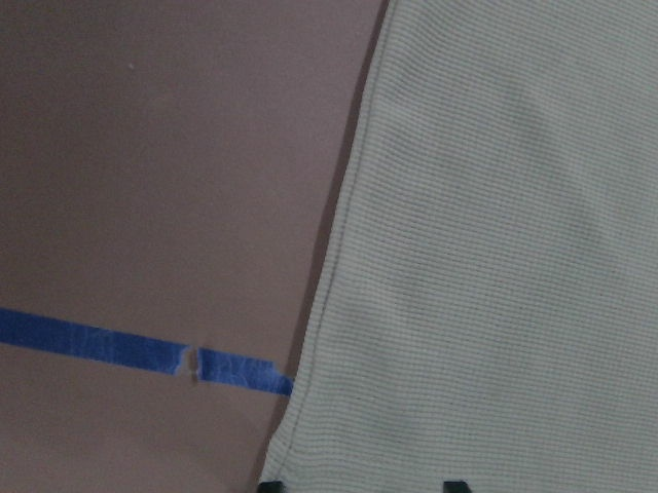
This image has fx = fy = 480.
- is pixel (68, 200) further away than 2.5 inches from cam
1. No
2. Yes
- 2
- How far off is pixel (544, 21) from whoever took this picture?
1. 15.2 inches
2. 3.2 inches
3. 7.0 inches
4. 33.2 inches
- 3
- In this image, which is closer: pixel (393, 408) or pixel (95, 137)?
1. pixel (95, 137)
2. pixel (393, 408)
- 1
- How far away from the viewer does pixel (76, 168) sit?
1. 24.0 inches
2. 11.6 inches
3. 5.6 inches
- 3
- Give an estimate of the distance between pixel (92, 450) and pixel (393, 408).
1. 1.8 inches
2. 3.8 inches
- 2
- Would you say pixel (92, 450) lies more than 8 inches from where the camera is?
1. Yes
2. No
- 2
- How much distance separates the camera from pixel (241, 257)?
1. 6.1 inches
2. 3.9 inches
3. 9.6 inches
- 1
